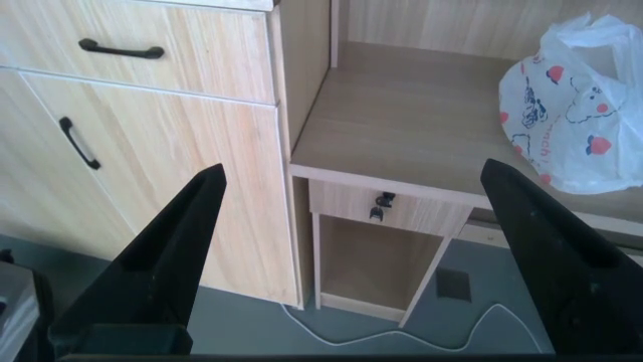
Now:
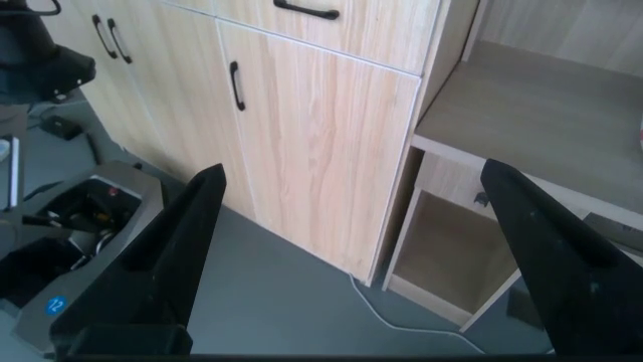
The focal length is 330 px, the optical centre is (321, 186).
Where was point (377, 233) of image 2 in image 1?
[290, 262]
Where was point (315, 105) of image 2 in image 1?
[177, 150]
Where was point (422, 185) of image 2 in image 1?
[318, 209]
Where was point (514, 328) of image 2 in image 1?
[447, 307]
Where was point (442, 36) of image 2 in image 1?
[285, 59]
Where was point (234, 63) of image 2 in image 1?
[65, 119]
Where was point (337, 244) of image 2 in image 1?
[255, 280]
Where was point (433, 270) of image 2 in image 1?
[360, 276]
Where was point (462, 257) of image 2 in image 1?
[385, 255]
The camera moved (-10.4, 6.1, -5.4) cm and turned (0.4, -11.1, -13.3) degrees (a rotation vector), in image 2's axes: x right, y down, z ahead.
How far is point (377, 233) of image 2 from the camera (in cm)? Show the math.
In image 1: (290, 262)
Lens distortion: small
Without the rotation = (290, 262) rotated by (-0.4, 11.1, 13.3) degrees = (337, 262)
Parallax in x = 337 − 377 = -40 px
Pixels from centre = 337 − 321 = 16 px
Depth = (focal length × move right − pixels from centre × move ahead) ÷ parallax = (330 × (-10.4) − 16 × (-5.4)) ÷ (-40) = (-3432 − (-86.4)) ÷ (-40) = -3345.6 ÷ (-40) = 83.6 cm
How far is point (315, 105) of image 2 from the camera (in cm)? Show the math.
In image 1: (177, 150)
Lens distortion: small
Without the rotation = (177, 150) rotated by (-0.4, 11.1, 13.3) degrees = (258, 131)
Parallax in x = 258 − 315 = -57 px
Pixels from centre = 258 − 321 = -63 px
Depth = (focal length × move right − pixels from centre × move ahead) ÷ parallax = (330 × (-10.4) − (-63) × (-5.4)) ÷ (-57) = (-3432 − 340.2) ÷ (-57) = -3772.2 ÷ (-57) = 66.2 cm
